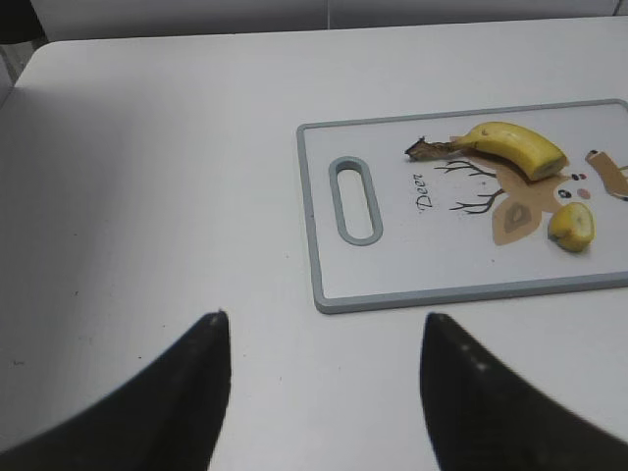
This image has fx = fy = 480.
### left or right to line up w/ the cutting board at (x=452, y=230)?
Right.

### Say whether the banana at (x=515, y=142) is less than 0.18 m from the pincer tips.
No.

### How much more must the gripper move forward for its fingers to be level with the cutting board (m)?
Roughly 0.294 m.

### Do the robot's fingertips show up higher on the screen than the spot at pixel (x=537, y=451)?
Yes.

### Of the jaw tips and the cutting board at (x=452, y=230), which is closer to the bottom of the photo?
The jaw tips.

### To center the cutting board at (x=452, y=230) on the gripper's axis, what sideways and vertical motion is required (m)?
Right: 0.116 m; down: 0.084 m.

